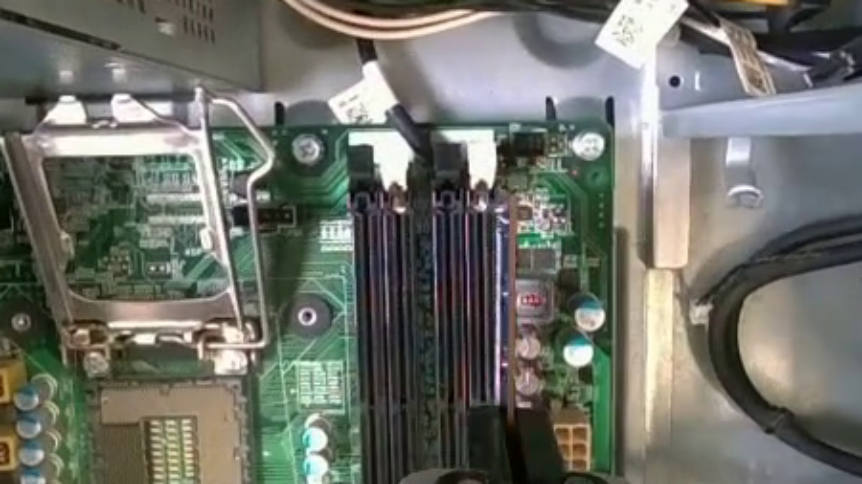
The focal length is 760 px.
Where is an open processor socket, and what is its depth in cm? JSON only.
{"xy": [156, 429], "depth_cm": 20.1}
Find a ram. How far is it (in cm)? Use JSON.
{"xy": [512, 330], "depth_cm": 19.5}
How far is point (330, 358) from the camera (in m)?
0.20
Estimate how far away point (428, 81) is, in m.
0.20
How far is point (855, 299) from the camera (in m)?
0.22
